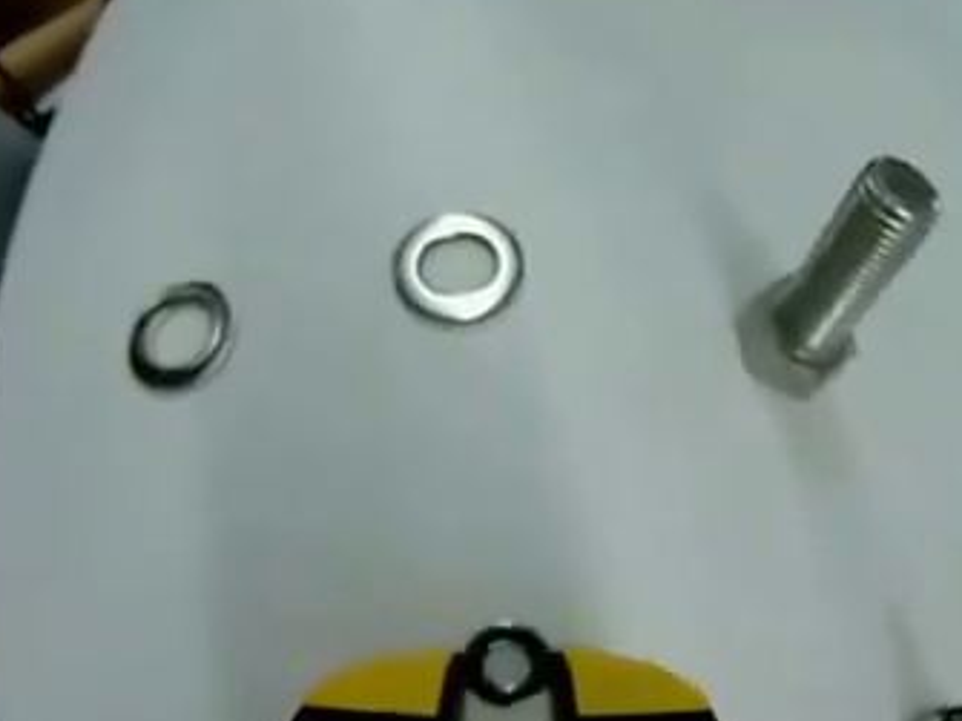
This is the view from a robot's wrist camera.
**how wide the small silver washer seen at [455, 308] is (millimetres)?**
34

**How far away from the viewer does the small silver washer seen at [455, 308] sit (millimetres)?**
156

